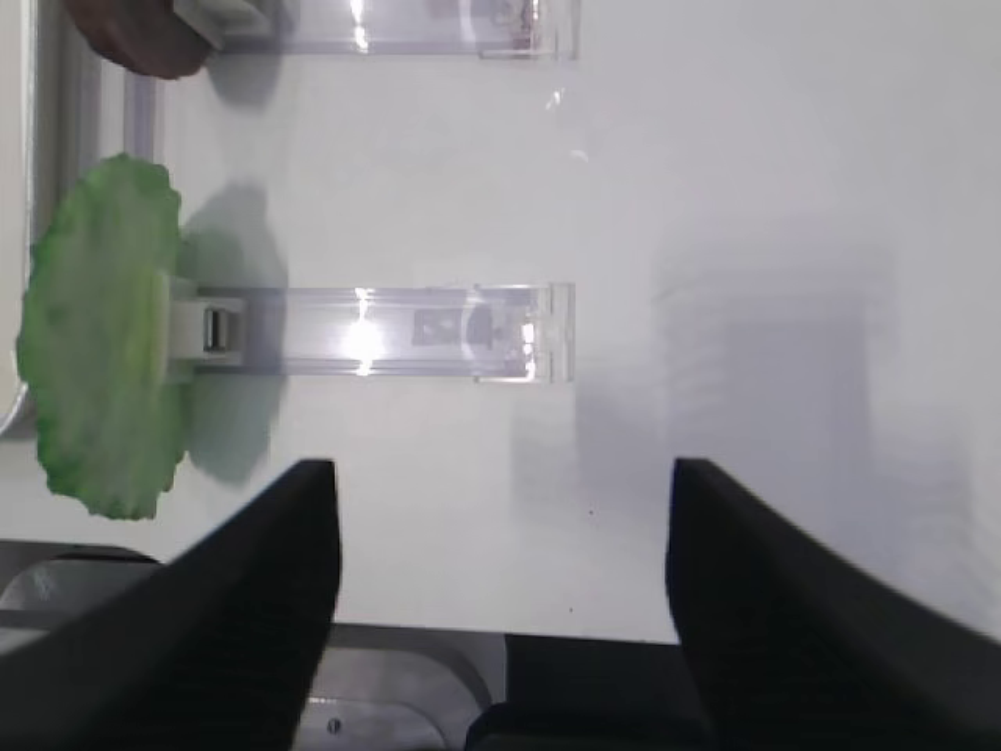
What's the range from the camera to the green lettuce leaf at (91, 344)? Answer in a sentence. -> It's roughly 22.3 cm from the lens.
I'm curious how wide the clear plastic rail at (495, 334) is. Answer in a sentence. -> It's about 3.4 cm across.
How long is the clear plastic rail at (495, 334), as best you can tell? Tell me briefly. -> 14.4 cm or so.
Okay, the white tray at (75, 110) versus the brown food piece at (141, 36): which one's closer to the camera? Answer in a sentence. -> The brown food piece is nearer.
